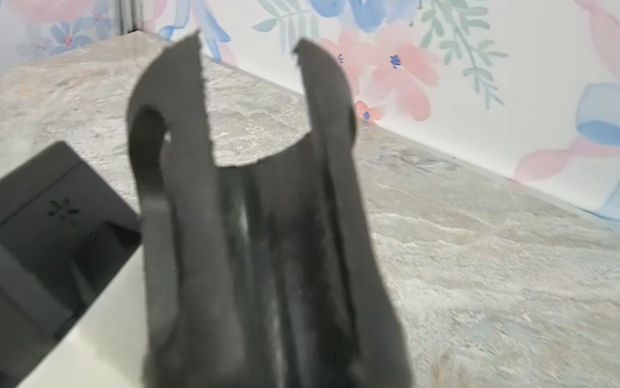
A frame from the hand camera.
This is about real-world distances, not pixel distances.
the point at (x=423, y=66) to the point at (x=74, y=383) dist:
506 mm
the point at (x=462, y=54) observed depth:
506 mm
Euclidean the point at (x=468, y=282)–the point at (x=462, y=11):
244 mm
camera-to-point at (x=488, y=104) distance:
510 mm
